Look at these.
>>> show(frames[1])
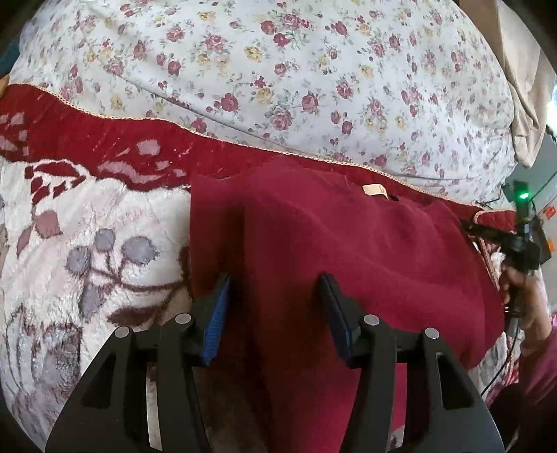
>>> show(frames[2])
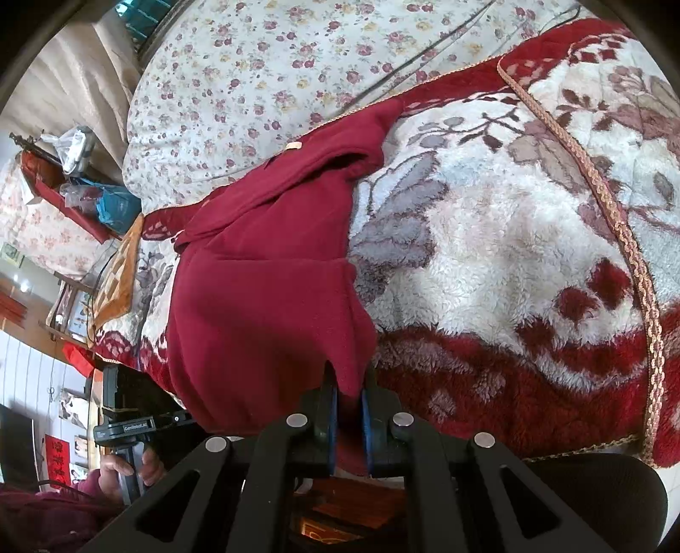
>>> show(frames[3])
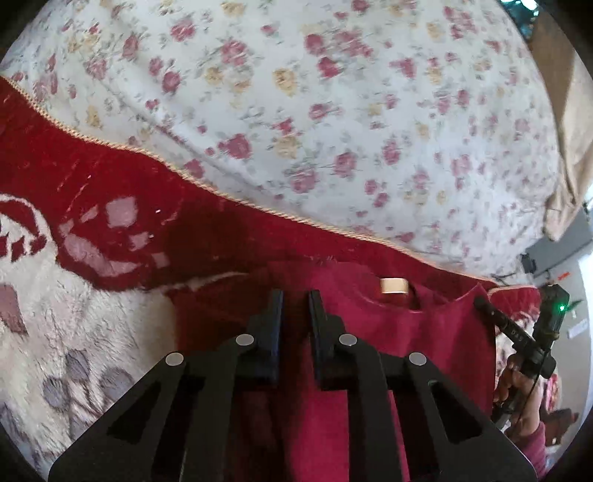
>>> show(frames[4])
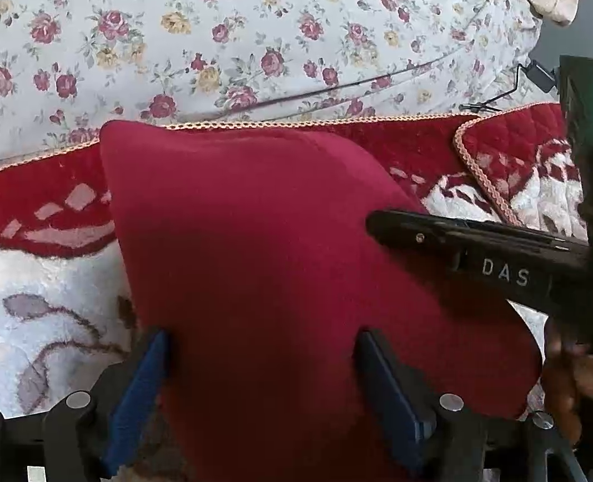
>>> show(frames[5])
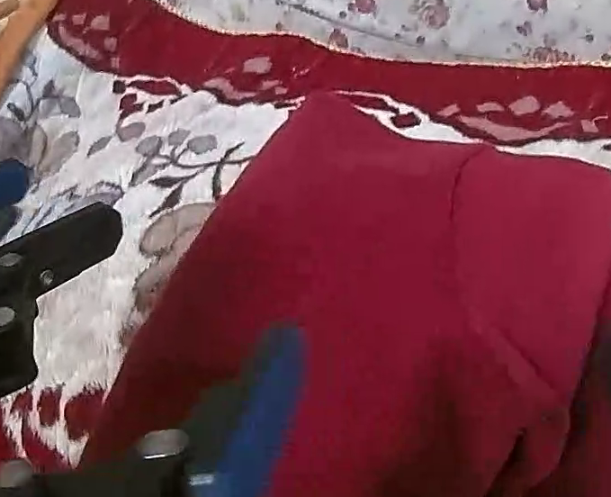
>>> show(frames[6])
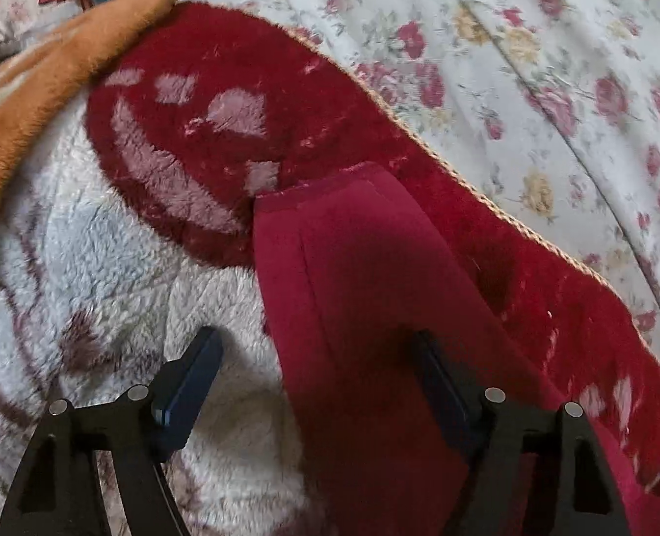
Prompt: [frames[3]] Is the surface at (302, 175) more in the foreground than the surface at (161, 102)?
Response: no

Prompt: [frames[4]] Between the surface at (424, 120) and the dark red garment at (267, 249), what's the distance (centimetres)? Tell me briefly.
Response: approx 37 cm

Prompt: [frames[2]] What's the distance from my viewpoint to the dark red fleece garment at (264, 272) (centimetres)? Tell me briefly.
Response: Estimated at 14 cm.

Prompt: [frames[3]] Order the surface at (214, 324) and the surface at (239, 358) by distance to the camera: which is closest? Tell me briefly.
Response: The surface at (239, 358) is in front.

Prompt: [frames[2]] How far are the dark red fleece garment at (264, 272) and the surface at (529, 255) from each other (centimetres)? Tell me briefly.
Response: Around 15 cm, point to point.

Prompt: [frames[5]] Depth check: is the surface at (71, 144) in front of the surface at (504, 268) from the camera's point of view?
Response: no

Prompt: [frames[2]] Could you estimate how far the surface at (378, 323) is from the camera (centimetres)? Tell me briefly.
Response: Its depth is about 17 cm.

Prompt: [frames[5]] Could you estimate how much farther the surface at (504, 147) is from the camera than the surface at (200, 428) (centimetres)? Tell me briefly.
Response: It's 25 cm deeper.

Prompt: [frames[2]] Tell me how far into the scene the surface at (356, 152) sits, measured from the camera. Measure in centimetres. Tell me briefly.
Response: That's 22 cm.

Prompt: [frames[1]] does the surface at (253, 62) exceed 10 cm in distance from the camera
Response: yes

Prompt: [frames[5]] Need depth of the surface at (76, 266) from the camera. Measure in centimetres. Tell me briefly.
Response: Depth: 16 cm.

